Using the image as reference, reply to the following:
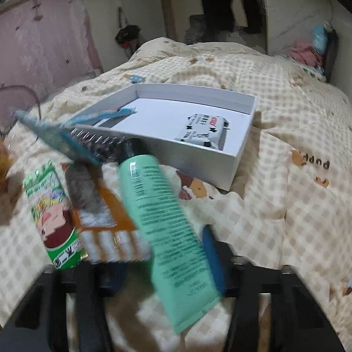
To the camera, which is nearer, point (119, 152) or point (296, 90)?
point (119, 152)

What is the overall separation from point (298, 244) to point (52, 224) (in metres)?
0.207

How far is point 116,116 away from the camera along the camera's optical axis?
269 millimetres

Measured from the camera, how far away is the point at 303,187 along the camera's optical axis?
13.9 cm

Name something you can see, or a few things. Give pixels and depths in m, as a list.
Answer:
- white box (231, 162): 0.123 m
- hairbrush (101, 141): 0.171 m

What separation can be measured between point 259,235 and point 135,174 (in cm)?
10.2

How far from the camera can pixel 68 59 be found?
105.7 cm

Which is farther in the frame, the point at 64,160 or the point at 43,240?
the point at 64,160

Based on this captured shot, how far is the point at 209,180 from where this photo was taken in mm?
143

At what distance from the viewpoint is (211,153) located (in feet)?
0.414

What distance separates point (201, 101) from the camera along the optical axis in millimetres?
289

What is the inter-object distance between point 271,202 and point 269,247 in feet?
0.166

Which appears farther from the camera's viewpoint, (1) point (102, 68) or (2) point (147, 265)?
(1) point (102, 68)

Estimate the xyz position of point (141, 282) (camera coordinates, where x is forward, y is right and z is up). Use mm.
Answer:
(82, -19, -62)

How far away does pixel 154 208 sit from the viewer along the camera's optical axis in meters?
0.102

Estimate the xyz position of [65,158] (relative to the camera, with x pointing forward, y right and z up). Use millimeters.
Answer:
(164, -127, 21)

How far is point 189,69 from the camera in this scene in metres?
0.331

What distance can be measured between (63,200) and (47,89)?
1.670 m
